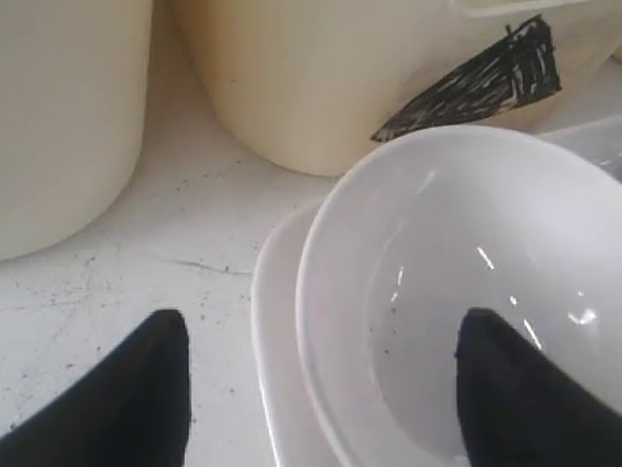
Question: what is distance of the surface at [11, 391] to the camera
Use a full sentence.
Answer: The z-distance from the camera to the surface at [11, 391] is 195 mm.

Question: Calculate the distance from the surface at [283, 421] to the surface at [361, 215]. Use a full sentence.
Answer: The Euclidean distance from the surface at [283, 421] to the surface at [361, 215] measures 61 mm.

Question: For this image, determine the depth of the surface at [351, 52]. Use a full sentence.
Answer: The camera sees the surface at [351, 52] at a depth of 174 mm.

Question: Next, the distance between the surface at [175, 435] and the surface at [11, 391]. Use a full sentence.
Answer: The distance of the surface at [175, 435] from the surface at [11, 391] is about 107 mm.

Question: the surface at [283, 421] or the surface at [175, 435] nearer to camera
Use a full sentence.
Answer: Between the surface at [283, 421] and the surface at [175, 435], the lens is nearest to the surface at [175, 435].

Question: Which would the camera see as farther away: the surface at [97, 219] or the surface at [361, 215]? Use a full sentence.
Answer: Of the surface at [97, 219] and the surface at [361, 215], the one farther from the camera is the surface at [97, 219].

Question: Length of the straight line joining the surface at [97, 219] and the surface at [351, 52]? Use a full sentence.
Answer: Between the surface at [97, 219] and the surface at [351, 52], the distance is 105 mm.

